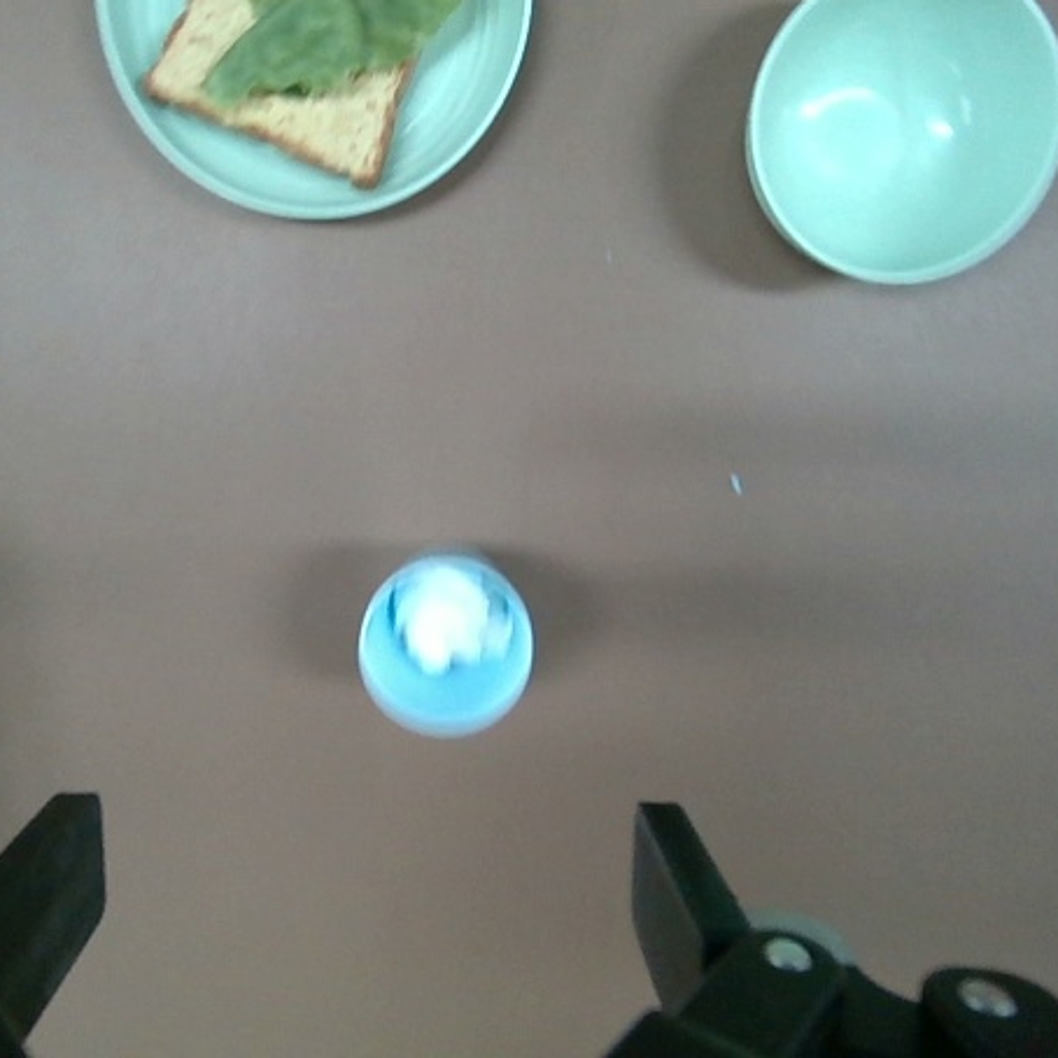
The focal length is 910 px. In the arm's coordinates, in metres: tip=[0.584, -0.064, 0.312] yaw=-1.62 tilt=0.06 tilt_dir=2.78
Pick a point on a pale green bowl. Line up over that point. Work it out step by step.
Pale green bowl: at (910, 101)
Where the gripper would land: (418, 541)
Error right in the image ≈ 0.238 m
Error up in the image ≈ 0.211 m
Image right, in the arm's axes = (cos(yaw), sin(yaw)) = (cos(-1.62), sin(-1.62)) = (-0.049, -0.999)
Image up, in the arm's axes = (-sin(yaw), cos(yaw)) = (0.999, -0.049)
Move = error right × image right + error up × image up = 0.238 × (-0.049, -0.999) + 0.211 × (0.999, -0.049) = (0.199, -0.248) m
New position = tip + move = (0.584, -0.064) + (0.199, -0.248) = (0.783, -0.312) m
Length of the move = √(0.199² + (-0.248)²) = 0.318 m
Already lined up (within 0.02 m)? 0.318 ≥ 0.02, so no
